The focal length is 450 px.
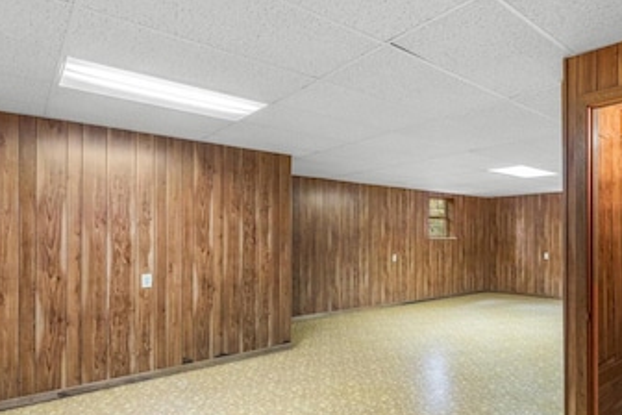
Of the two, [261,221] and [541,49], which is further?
[261,221]

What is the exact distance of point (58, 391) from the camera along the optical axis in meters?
3.61

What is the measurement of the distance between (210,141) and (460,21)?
9.68ft

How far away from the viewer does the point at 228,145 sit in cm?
452

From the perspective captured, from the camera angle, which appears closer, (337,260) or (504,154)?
(504,154)

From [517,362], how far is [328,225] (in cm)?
363

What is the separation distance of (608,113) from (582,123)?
58 centimetres

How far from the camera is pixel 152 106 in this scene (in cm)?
331

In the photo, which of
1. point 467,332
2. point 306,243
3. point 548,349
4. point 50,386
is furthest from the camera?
point 306,243

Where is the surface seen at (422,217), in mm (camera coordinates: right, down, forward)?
(2156, 212, 8129)

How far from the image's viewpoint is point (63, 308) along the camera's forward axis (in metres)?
3.71

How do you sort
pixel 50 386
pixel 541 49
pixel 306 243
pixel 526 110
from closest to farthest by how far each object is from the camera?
1. pixel 541 49
2. pixel 526 110
3. pixel 50 386
4. pixel 306 243

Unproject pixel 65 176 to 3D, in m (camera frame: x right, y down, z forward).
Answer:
(-1.83, -0.21, 3.79)

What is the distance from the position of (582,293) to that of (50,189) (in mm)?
3720

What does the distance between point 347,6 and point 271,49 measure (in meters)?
0.54

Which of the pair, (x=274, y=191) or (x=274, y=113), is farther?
(x=274, y=191)

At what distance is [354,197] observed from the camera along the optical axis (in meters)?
7.27

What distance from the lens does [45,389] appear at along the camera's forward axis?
359cm

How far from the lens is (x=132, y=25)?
2.10m

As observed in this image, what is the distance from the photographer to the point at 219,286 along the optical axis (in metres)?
4.46

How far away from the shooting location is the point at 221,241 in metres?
4.49

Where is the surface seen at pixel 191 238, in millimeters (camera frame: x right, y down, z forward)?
(-1049, 306, 4315)

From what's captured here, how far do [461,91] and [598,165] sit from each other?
908mm
